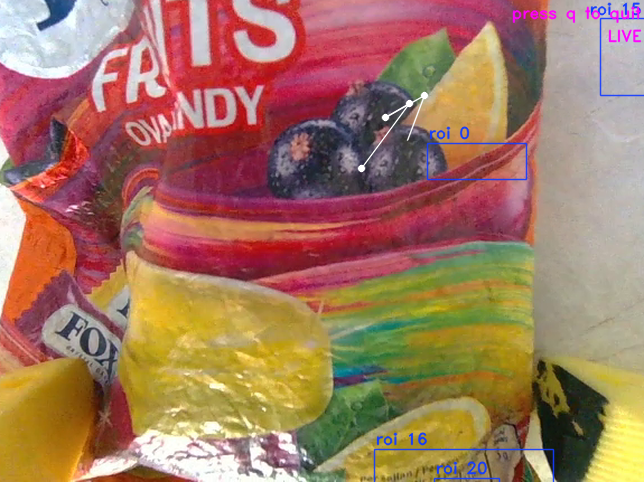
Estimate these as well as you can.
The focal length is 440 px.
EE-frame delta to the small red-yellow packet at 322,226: Right 0.1 centimeters, up 4.2 centimeters, back 0.9 centimeters
